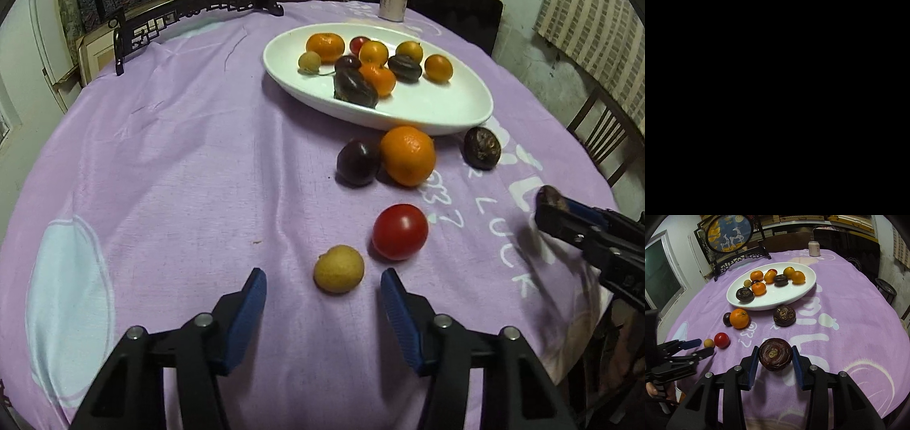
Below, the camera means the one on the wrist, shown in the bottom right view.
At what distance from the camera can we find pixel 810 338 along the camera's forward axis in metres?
0.157

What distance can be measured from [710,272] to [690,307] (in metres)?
1.315

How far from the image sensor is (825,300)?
0.202m

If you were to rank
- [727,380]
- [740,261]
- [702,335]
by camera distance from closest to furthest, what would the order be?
[727,380] < [702,335] < [740,261]

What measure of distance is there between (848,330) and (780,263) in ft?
1.054

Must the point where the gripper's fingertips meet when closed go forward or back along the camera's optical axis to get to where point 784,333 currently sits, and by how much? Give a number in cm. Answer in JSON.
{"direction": "forward", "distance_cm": 4.8}

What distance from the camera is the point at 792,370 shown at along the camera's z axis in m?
0.131

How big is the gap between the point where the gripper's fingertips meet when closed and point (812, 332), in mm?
71

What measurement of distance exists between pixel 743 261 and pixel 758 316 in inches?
22.23

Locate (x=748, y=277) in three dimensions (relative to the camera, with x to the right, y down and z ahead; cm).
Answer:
(-10.0, -16.2, 33.2)

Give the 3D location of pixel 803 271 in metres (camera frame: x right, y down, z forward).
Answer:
(0.085, -0.161, 0.279)

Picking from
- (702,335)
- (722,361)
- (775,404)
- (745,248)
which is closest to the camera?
(775,404)

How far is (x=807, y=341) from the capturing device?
0.508 feet

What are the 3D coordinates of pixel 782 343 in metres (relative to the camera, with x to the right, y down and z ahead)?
(0.007, 0.024, 0.115)

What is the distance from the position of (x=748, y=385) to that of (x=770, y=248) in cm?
138.7

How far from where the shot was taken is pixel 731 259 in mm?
529

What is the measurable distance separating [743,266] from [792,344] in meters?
0.628

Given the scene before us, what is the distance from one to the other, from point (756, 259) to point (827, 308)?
0.615 m

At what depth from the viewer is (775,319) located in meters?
0.182

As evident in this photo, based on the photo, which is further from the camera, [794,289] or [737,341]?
[794,289]

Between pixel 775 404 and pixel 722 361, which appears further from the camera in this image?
pixel 722 361

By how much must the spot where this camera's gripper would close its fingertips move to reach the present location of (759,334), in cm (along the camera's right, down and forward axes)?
(-3.2, -1.5, 5.8)

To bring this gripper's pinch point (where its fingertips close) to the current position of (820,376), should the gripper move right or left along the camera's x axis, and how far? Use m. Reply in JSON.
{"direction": "right", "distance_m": 0.032}

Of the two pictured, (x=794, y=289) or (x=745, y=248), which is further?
(x=745, y=248)

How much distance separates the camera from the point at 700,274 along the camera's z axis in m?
1.081

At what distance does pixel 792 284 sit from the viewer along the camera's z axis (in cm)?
26.4

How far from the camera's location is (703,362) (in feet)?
0.537
